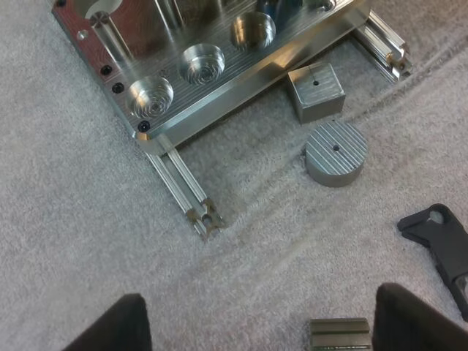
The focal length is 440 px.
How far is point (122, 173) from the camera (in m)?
0.41
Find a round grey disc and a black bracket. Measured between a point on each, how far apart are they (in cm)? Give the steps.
Round grey disc: pixel (337, 146), depth: about 37.0 cm
Black bracket: pixel (434, 227), depth: about 35.4 cm
Difference across the image: about 9.8 cm
Depth difference = 37.0 - 35.4 = 1.6 cm
Distance = sqrt(difference across the image^2 + depth difference^2) = sqrt(9.8^2 + 1.6^2) = 9.9 cm
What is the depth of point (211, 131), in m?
0.42
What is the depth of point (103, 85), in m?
0.38
